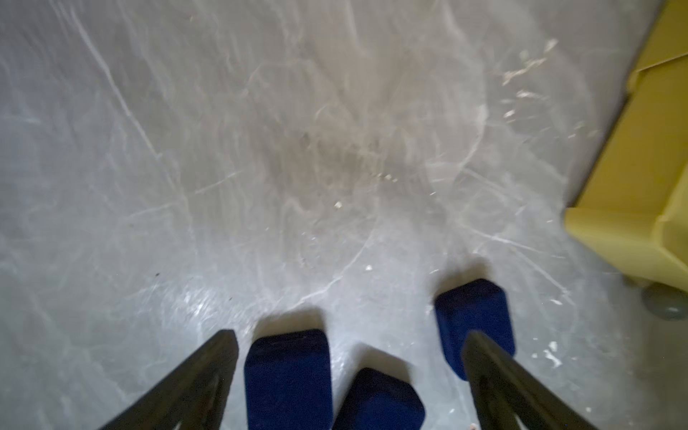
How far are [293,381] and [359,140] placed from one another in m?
0.15

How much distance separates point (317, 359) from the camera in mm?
151

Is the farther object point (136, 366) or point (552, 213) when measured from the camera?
point (552, 213)

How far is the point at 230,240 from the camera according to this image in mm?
159

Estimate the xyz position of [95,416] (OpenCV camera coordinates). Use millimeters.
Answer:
(-155, 121, 148)

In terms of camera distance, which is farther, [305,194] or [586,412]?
[586,412]

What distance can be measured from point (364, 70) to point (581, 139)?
0.20m

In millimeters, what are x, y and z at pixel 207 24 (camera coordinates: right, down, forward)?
(-86, -107, 149)

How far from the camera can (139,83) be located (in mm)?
144

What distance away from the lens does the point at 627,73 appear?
0.22 metres

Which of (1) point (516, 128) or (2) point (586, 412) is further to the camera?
(2) point (586, 412)

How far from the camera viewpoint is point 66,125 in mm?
138

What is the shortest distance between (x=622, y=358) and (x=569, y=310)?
9.0cm

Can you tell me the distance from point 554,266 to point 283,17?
29.0 cm

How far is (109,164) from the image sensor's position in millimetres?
143

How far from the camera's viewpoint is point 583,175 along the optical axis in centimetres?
21.8

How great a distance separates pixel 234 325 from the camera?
163 millimetres
